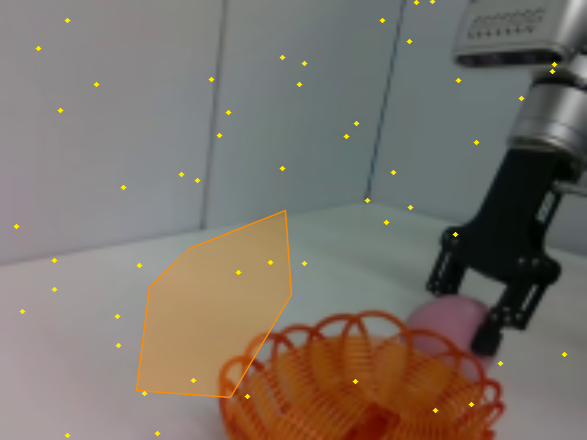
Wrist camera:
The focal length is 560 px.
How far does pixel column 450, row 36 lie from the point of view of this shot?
roughly 0.862 m
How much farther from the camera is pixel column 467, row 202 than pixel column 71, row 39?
roughly 0.398 m
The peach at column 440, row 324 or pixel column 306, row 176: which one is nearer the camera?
the peach at column 440, row 324
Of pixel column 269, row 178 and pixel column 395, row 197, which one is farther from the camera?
pixel column 395, row 197
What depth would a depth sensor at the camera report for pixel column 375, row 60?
roughly 0.867 m
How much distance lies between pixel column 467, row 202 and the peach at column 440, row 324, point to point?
roughly 0.530 m
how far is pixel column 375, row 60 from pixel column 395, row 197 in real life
roughly 0.228 m
